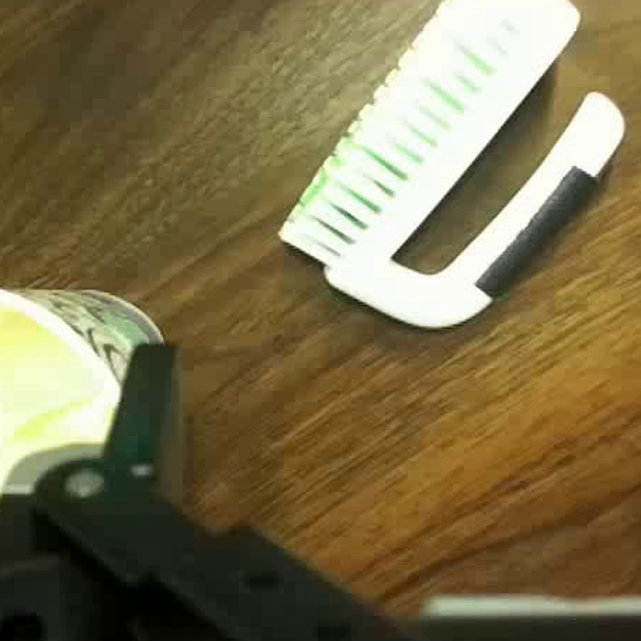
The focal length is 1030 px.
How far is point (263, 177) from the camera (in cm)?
33.4
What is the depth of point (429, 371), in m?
0.334
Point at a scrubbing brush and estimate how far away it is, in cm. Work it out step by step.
Position in the image: (495, 35)
Edge pixels: (364, 301), (578, 16)
Size in pixels = sqrt((578 - 364)^2 + (301 - 16)^2) = 356 px
True size: about 10.7 cm
Depth = focal length * true size / size in pixels = 1030 * 10.7 / 356 = 31.0 cm
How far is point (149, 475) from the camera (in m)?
0.124
